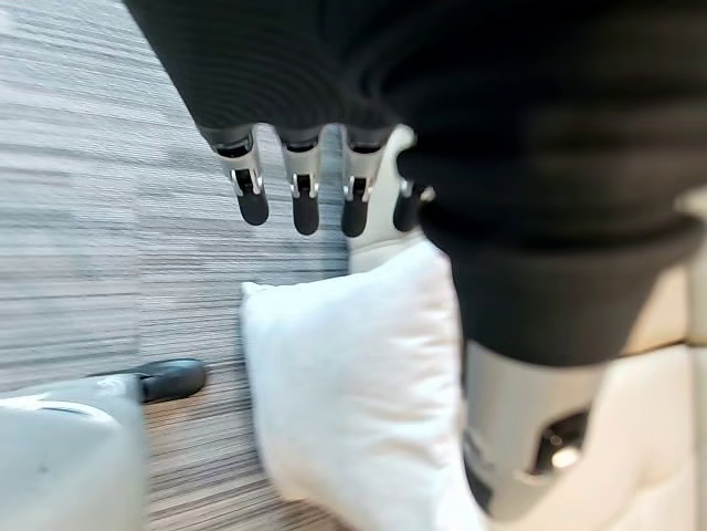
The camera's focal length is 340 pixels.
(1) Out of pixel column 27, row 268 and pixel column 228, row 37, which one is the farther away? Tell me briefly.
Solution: Pixel column 27, row 268 is more distant.
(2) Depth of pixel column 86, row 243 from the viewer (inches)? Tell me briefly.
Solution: Its depth is about 20.6 in.
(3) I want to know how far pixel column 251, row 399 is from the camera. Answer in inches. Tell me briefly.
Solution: Pixel column 251, row 399 sits about 24.8 in away.
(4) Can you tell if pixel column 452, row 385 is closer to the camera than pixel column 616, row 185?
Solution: No
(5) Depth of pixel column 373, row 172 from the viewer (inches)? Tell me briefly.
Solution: It's roughly 6.5 in from the lens.
